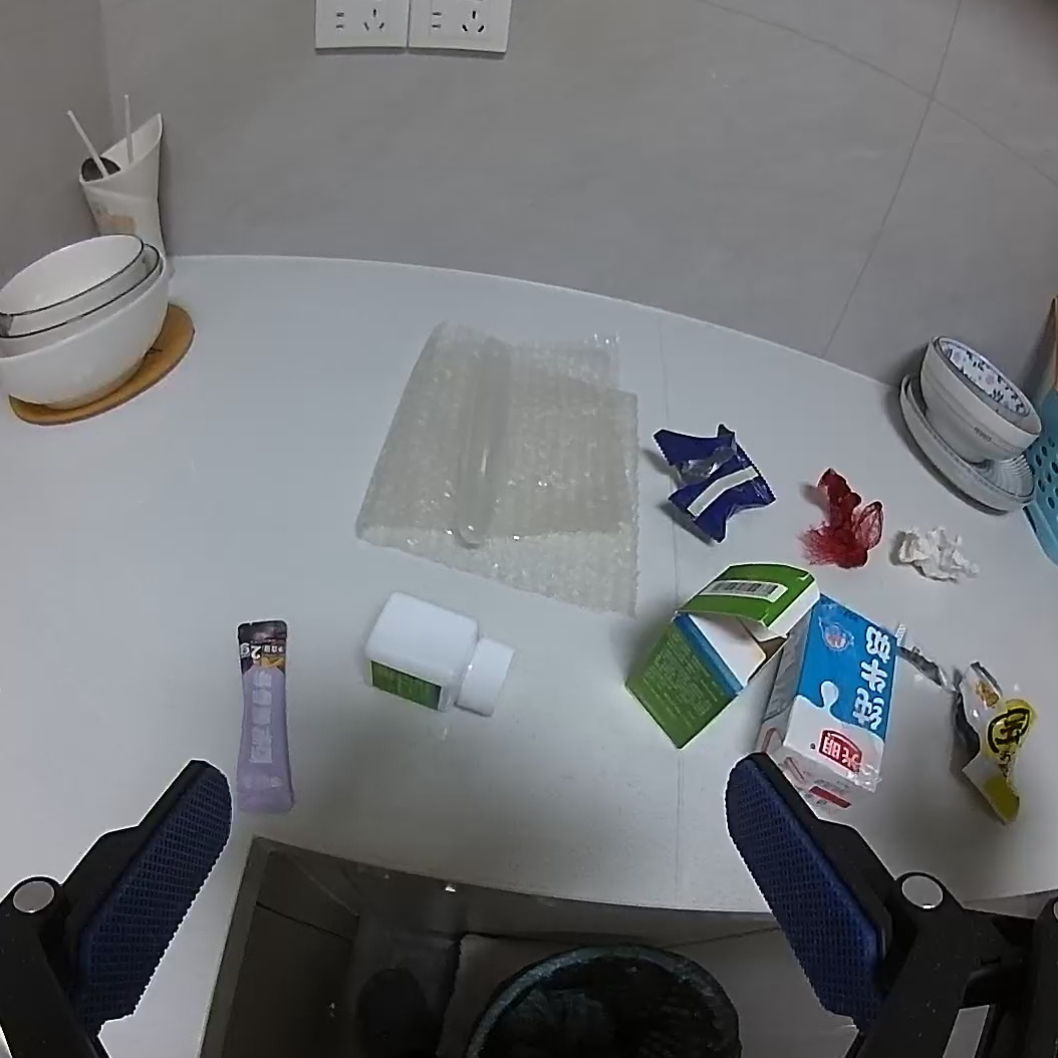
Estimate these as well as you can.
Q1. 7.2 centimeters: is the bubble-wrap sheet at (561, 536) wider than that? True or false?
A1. True

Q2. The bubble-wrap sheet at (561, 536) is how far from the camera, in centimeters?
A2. About 38 centimeters

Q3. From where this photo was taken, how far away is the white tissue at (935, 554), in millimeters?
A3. About 380 millimeters

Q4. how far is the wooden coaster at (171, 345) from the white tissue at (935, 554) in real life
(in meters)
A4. About 0.65 meters

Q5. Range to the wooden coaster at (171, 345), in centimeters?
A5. About 46 centimeters

